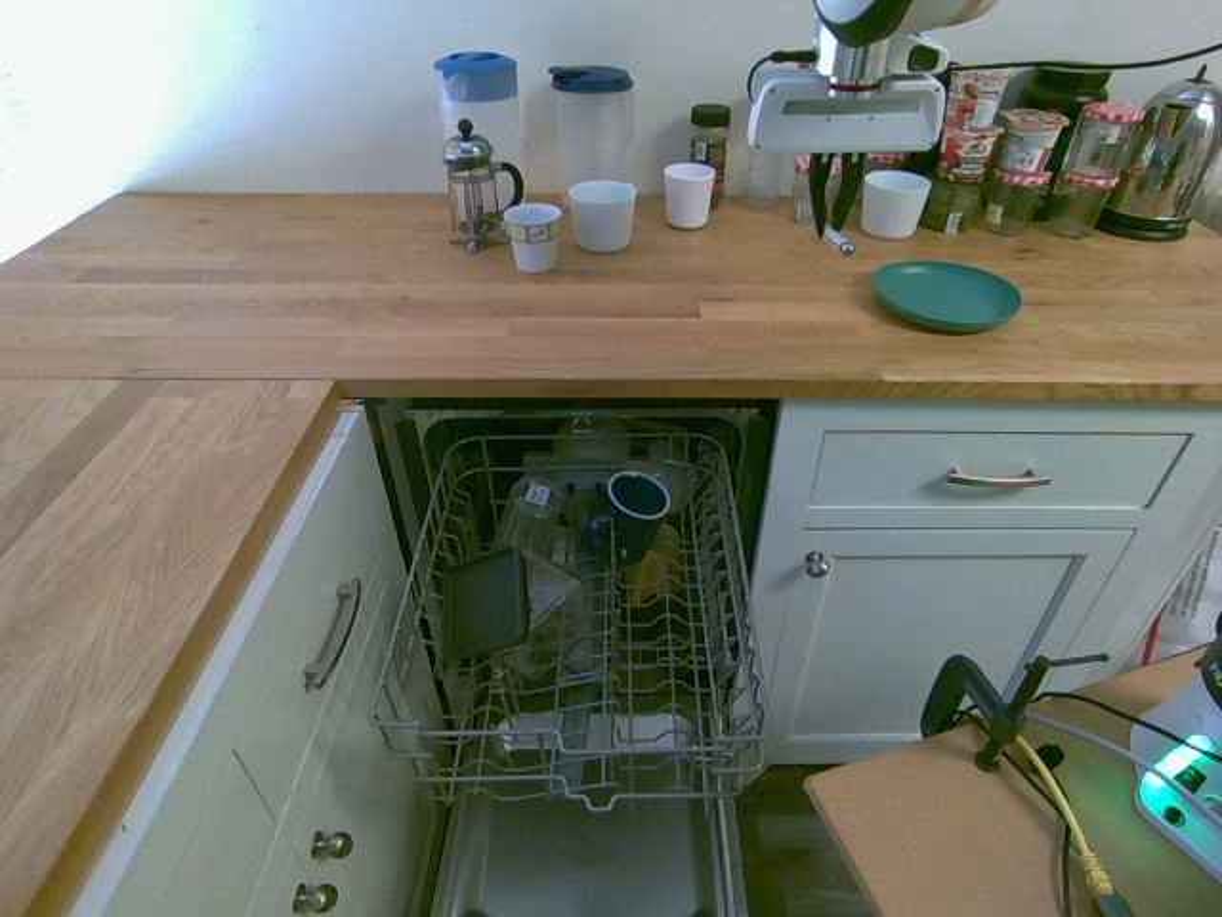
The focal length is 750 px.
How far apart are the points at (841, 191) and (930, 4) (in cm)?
24.0
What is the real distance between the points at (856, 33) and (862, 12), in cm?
1.9
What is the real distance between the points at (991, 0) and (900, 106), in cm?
14.0
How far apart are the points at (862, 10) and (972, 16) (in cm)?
13.3
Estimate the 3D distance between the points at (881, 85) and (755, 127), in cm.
12.9
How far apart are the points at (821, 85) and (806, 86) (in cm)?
1.5
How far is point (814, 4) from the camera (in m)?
0.626
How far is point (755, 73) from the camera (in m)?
0.769
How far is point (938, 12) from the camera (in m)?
0.621
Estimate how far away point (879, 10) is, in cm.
58.9
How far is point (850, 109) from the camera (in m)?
0.779
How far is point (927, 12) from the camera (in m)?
0.614
